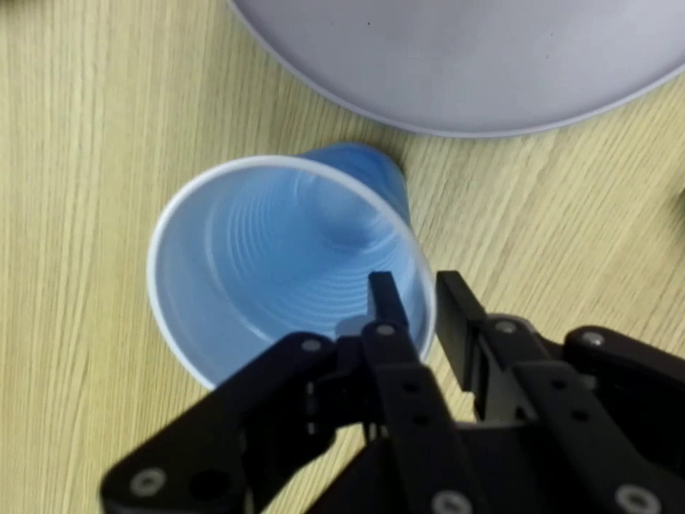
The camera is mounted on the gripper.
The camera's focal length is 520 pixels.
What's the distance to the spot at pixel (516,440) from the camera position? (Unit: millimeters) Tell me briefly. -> Roughly 91 millimeters.
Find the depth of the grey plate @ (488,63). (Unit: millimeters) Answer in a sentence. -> I'd estimate 238 millimeters.
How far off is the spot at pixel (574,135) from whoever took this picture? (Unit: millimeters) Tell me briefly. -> Depth: 251 millimeters.
